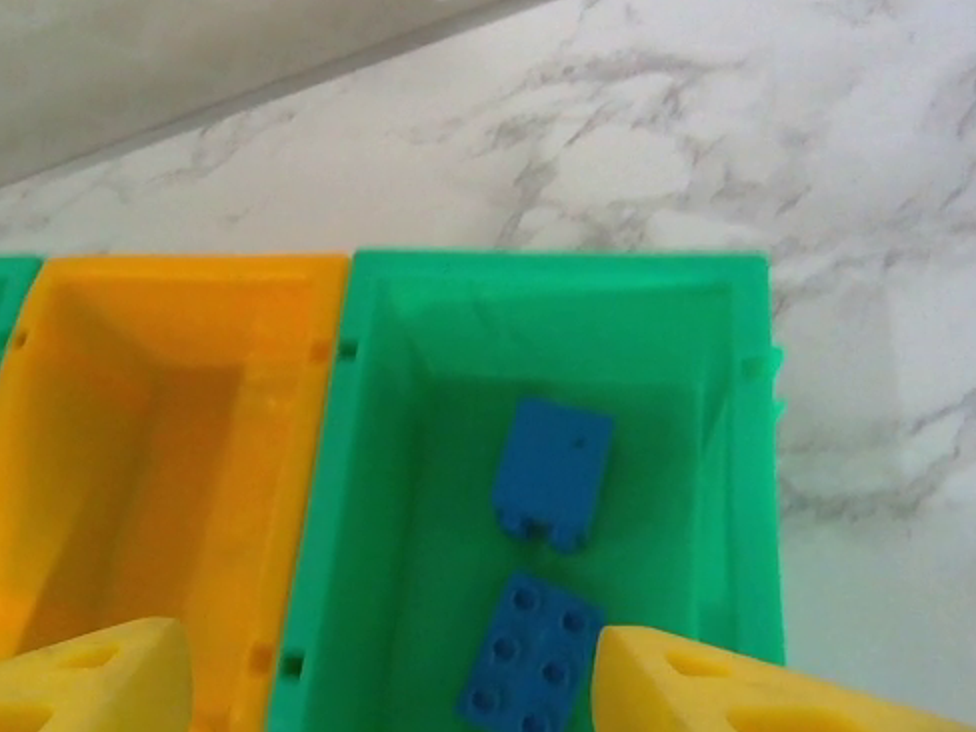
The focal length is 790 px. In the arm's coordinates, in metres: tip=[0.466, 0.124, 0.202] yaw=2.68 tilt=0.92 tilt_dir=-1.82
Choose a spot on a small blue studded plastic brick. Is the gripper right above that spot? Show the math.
Small blue studded plastic brick: pixel (533, 669)
Where the gripper would land: (543, 717)
Gap right in the image ≈ -0.001 m
Gap up in the image ≈ 0.014 m
Image right, in the arm's axes = (cos(yaw), sin(yaw)) = (cos(2.68), sin(2.68)) = (-0.895, 0.445)
Image up, in the arm's axes = (-sin(yaw), cos(yaw)) = (-0.445, -0.895)
Move = gap right × image right + gap up × image up = -0.001 × (-0.895, 0.445) + 0.014 × (-0.445, -0.895) = (-0.005, -0.013) m
New position = tip + move = (0.466, 0.124) + (-0.005, -0.013) = (0.461, 0.111) m
Length of the move = √((-0.005)² + (-0.013)²) = 0.014 m
Lined up (within 0.02 m)? 0.014 < 0.02, so yes
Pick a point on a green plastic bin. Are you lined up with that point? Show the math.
Green plastic bin: pixel (657, 343)
Where the gripper would land: (543, 717)
Gap right in the image ≈ 0.048 m
Gap up in the image ≈ 0.109 m
Image right, in the arm's axes = (cos(yaw), sin(yaw)) = (cos(2.68), sin(2.68)) = (-0.895, 0.445)
Image up, in the arm's axes = (-sin(yaw), cos(yaw)) = (-0.445, -0.895)
Move = gap right × image right + gap up × image up = 0.048 × (-0.895, 0.445) + 0.109 × (-0.445, -0.895) = (-0.091, -0.076) m
New position = tip + move = (0.466, 0.124) + (-0.091, -0.076) = (0.375, 0.048) m
Length of the move = √((-0.091)² + (-0.076)²) = 0.119 m
Lined up (within 0.02 m)? 0.119 ≥ 0.02, so no
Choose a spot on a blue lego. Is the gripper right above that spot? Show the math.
Blue lego: pixel (559, 445)
Where the gripper would land: (543, 717)
Gap right in the image ≈ 0.013 m
Gap up in the image ≈ 0.079 m
Image right, in the arm's axes = (cos(yaw), sin(yaw)) = (cos(2.68), sin(2.68)) = (-0.895, 0.445)
Image up, in the arm's axes = (-sin(yaw), cos(yaw)) = (-0.445, -0.895)
Move = gap right × image right + gap up × image up = 0.013 × (-0.895, 0.445) + 0.079 × (-0.445, -0.895) = (-0.047, -0.065) m
New position = tip + move = (0.466, 0.124) + (-0.047, -0.065) = (0.419, 0.059) m
Length of the move = √((-0.047)² + (-0.065)²) = 0.080 m
Lined up (within 0.02 m)? 0.080 ≥ 0.02, so no
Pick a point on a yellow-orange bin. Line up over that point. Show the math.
Yellow-orange bin: pixel (141, 465)
Where the gripper would land: (543, 717)
Gap right in the image ≈ -0.159 m
Gap up in the image ≈ 0.097 m
Image right, in the arm's axes = (cos(yaw), sin(yaw)) = (cos(2.68), sin(2.68)) = (-0.895, 0.445)
Image up, in the arm's axes = (-sin(yaw), cos(yaw)) = (-0.445, -0.895)
Move = gap right × image right + gap up × image up = -0.159 × (-0.895, 0.445) + 0.097 × (-0.445, -0.895) = (0.099, -0.158) m
New position = tip + move = (0.466, 0.124) + (0.099, -0.158) = (0.565, -0.034) m
Length of the move = √(0.099² + (-0.158)²) = 0.186 m
Already lined up (within 0.02 m)? 0.186 ≥ 0.02, so no
